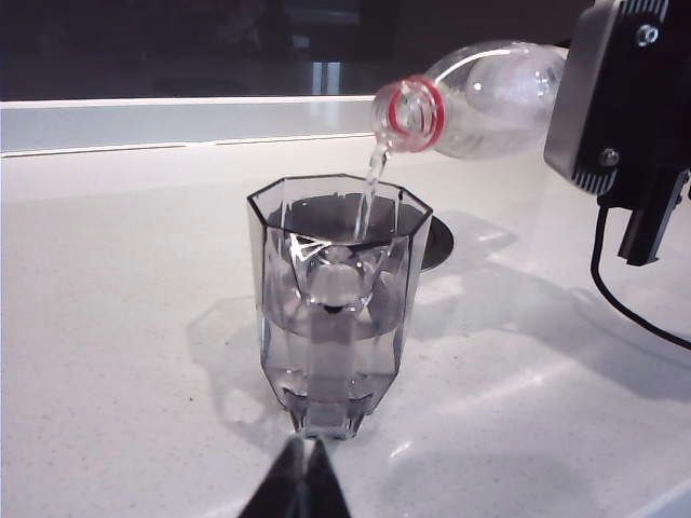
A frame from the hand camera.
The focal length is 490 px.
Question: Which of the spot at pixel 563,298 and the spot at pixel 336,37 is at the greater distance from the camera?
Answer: the spot at pixel 336,37

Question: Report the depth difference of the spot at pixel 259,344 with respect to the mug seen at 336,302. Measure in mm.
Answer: approx. 103 millimeters

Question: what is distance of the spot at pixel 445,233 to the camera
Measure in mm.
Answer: approx. 446 millimeters

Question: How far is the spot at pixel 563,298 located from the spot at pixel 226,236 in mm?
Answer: approx. 269 millimeters

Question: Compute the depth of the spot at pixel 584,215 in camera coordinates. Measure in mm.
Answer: approx. 512 millimeters

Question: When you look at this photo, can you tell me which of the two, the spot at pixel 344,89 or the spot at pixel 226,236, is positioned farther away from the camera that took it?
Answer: the spot at pixel 344,89

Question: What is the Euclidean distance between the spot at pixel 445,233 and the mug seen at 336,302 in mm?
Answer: approx. 279 millimeters

